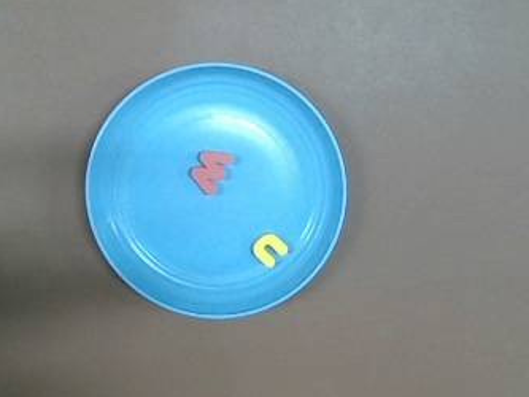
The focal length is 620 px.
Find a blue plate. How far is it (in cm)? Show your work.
Position in the image: (216, 186)
Edges: (86, 191), (345, 191)
Size in the image = 345 - 86 = 259 px
Real size ~ 19.7 cm
Depth = focal length * real size / size in the image = 620 * 19.7 / 259 = 47.2 cm
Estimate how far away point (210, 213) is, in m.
0.49
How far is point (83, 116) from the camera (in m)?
0.47
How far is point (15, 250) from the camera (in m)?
0.49
